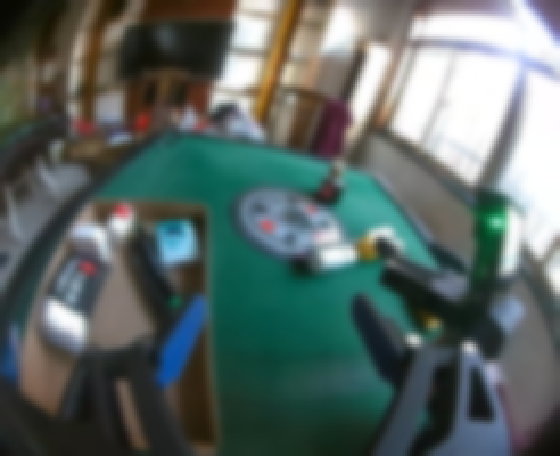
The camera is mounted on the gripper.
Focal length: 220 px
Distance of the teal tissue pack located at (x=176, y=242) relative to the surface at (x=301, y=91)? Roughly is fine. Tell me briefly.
Best guess: 128 cm.

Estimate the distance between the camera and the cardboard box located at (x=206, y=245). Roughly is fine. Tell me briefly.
25 cm.

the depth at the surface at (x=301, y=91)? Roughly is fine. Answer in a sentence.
The depth is 112 cm.

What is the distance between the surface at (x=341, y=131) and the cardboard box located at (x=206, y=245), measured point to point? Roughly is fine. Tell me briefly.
Around 125 cm, point to point.

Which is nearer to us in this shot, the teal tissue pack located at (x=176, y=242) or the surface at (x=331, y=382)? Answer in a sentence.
The surface at (x=331, y=382) is closer.

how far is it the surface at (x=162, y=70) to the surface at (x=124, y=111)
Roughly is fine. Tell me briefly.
About 174 cm apart.

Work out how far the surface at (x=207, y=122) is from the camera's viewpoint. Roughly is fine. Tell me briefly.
Roughly 179 cm from the viewpoint.

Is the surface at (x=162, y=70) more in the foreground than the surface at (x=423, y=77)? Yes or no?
Yes.

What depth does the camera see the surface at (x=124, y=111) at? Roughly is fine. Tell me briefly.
169 cm.

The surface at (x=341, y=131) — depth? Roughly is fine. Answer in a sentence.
Its depth is about 120 cm.

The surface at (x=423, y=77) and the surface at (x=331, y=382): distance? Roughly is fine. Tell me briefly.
About 225 cm.

